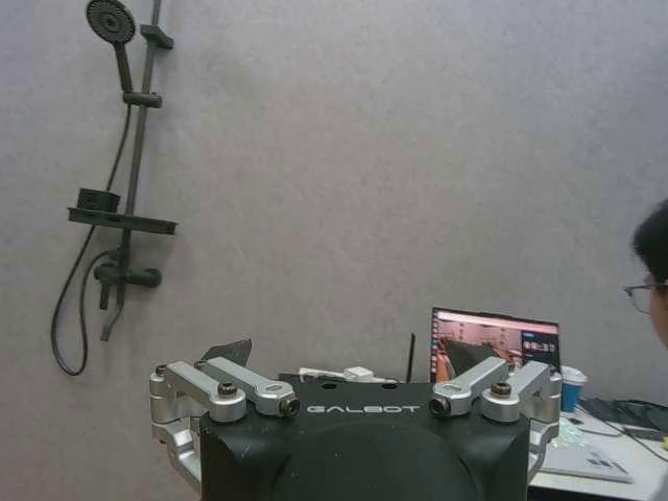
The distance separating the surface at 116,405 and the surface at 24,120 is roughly 0.93 m.
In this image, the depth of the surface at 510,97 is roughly 1.23 m.
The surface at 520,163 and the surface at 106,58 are 1.30 m apart.
